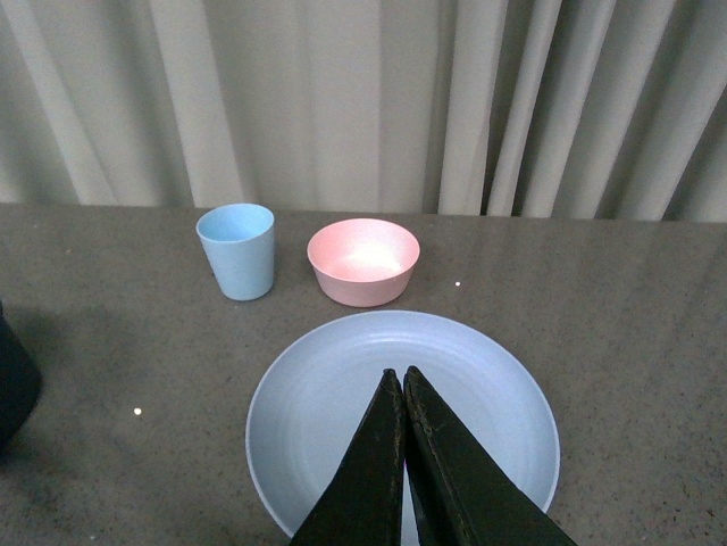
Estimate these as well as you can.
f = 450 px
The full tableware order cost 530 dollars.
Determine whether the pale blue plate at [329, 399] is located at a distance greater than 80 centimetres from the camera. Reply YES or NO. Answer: NO.
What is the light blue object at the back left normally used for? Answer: Holding drinks
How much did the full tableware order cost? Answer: 530 dollars
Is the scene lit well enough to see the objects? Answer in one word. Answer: Yes
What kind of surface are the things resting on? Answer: They are on a dark, speckled, flat surface.
